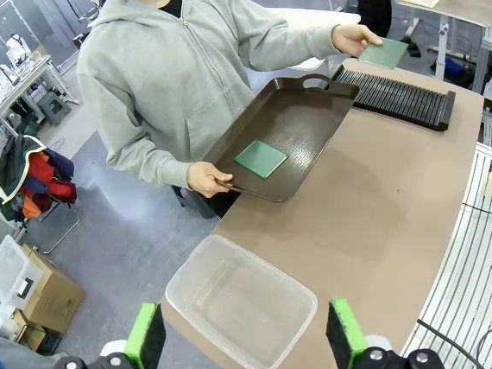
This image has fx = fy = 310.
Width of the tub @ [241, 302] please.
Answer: 0.216 m
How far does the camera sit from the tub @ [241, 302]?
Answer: 0.761 m
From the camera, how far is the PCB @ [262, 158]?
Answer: 0.759 m
